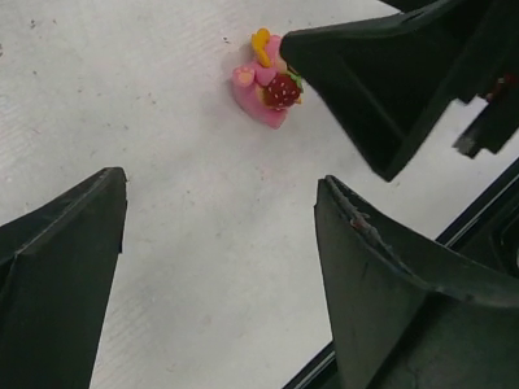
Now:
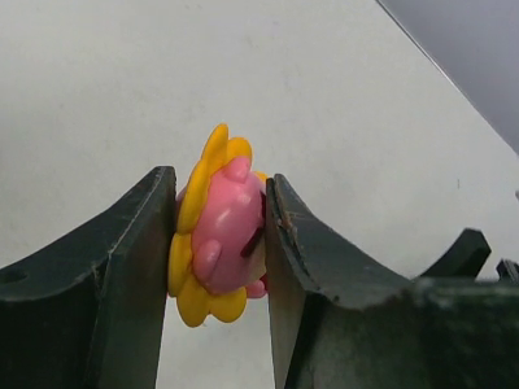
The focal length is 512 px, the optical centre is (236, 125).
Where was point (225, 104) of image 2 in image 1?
out of view
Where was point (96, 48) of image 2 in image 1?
out of view
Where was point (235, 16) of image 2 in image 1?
out of view
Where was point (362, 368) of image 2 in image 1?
on the gripper
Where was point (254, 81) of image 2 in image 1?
out of view
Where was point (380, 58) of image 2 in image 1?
out of view
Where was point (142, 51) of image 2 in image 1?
out of view
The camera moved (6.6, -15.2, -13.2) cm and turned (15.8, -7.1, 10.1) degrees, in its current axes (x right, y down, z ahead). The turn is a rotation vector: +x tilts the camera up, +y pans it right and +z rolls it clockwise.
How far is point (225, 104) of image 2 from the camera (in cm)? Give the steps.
Same point in image 1: out of view, so can't triangulate
Depth: about 60.5 cm
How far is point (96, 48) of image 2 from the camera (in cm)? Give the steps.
Same point in image 1: out of view, so can't triangulate
Depth: about 58.8 cm
